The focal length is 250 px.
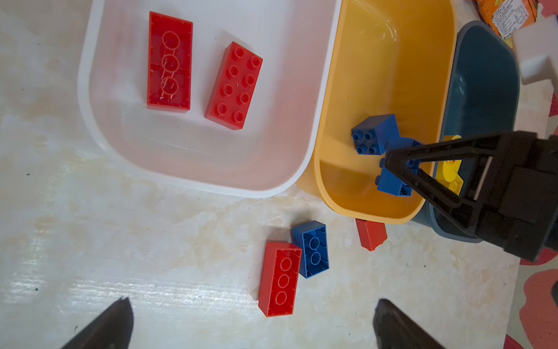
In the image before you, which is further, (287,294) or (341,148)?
(341,148)

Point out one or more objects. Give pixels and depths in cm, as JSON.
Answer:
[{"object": "dark blue-grey tub", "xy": [480, 77], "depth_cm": 40.0}, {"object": "white tub", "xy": [209, 166], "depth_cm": 22.2}]

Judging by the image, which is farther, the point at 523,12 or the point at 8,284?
the point at 523,12

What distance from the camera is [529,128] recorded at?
0.576 metres

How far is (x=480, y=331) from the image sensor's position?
53.2 cm

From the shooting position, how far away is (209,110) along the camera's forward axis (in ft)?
0.682

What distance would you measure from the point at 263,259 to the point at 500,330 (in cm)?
60.2

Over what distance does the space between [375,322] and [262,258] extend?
179 millimetres

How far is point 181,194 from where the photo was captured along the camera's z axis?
21.8 cm

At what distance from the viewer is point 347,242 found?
0.331 metres

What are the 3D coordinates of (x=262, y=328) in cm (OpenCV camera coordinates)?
(-2.0, 15.6, 27.4)

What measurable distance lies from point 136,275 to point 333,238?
0.723 ft

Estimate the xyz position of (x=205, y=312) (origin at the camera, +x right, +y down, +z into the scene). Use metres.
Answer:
(-0.073, 0.125, 0.239)

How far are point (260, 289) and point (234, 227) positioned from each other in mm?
69

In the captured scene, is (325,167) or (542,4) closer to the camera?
(325,167)

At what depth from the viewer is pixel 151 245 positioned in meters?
0.208

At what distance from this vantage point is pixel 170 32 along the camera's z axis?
0.590 feet

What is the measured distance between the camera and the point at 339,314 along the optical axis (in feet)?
1.094
